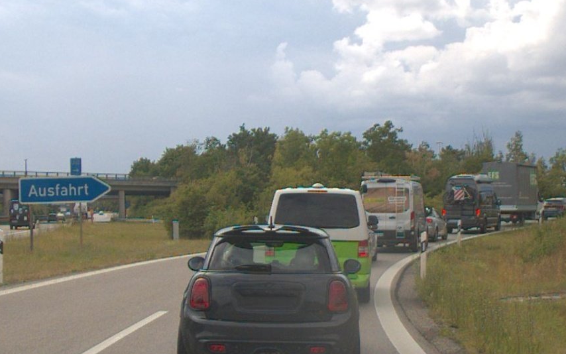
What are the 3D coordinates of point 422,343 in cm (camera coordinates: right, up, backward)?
(169, -192, -1295)

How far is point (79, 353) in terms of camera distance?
11.7m

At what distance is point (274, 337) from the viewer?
9.64 m

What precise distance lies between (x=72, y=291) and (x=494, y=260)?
61.4 ft

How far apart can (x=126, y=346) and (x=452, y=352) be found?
390 centimetres

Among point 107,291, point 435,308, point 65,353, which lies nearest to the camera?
point 65,353

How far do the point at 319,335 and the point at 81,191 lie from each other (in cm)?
3208

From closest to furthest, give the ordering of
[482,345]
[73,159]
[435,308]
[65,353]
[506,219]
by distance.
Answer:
[65,353] < [482,345] < [435,308] < [73,159] < [506,219]

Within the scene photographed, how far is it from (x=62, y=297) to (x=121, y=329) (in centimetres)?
499

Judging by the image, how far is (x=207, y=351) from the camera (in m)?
9.61

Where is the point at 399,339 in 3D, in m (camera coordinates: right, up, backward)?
(1.46, -1.93, -13.38)

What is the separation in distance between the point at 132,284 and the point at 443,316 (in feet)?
26.1

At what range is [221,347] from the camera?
9.69m

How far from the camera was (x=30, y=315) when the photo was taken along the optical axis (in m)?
15.9

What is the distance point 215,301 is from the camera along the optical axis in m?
9.53

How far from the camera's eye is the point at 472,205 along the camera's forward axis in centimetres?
5493

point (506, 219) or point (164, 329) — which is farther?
point (506, 219)

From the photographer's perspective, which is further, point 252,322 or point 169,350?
point 169,350

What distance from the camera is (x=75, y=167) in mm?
40956

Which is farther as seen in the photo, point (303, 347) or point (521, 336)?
point (521, 336)

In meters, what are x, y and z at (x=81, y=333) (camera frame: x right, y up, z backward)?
(-2.59, -1.92, -13.66)

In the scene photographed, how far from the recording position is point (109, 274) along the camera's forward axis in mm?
25005

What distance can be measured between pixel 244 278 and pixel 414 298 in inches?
440
